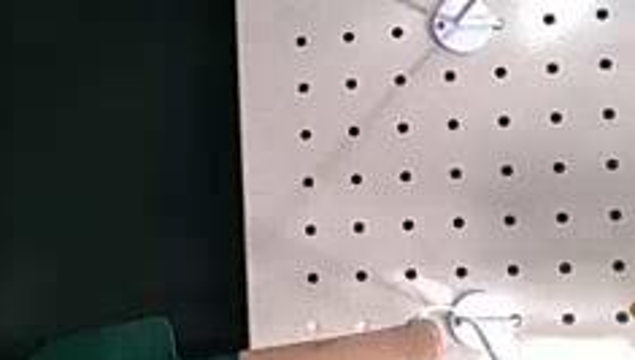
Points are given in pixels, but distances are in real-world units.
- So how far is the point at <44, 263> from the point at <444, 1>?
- 30.4 cm.
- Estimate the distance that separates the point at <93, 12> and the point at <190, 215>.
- 15.4 cm.
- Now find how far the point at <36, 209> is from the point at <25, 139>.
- 4.9 cm.
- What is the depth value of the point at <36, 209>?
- 37.5 cm.
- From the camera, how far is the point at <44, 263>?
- 37.1 cm.
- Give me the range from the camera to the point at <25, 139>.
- 38.0 cm.
